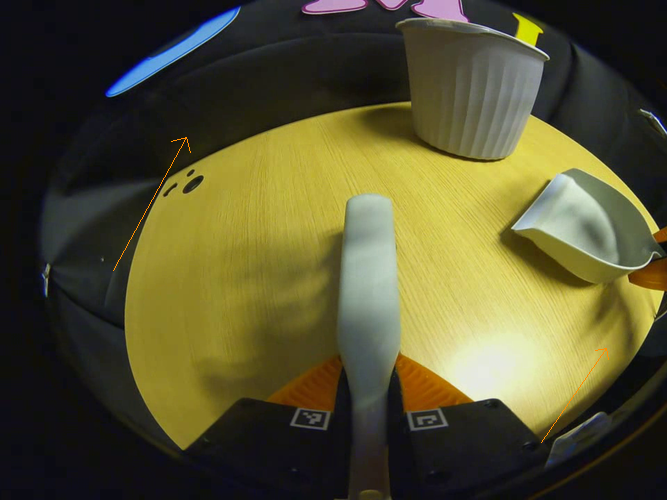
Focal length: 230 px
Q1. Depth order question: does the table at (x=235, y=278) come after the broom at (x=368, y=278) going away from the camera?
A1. Yes.

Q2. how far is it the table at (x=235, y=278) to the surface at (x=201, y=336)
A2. roughly 8.4 cm

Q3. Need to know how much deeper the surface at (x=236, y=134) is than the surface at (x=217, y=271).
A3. Just about 15.5 cm.

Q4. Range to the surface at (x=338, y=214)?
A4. It's 23.8 cm away.

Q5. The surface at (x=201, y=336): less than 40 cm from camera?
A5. Yes.

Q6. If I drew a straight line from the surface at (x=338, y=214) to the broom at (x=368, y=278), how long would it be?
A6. They're about 13.0 cm apart.

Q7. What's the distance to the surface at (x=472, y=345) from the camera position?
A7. Approximately 13.6 cm.

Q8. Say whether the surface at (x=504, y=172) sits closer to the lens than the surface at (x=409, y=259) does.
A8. No.

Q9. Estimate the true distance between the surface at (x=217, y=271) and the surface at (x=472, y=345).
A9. Around 26.8 cm, point to point.

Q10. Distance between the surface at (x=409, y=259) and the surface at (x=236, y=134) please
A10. My estimate is 45.3 cm.

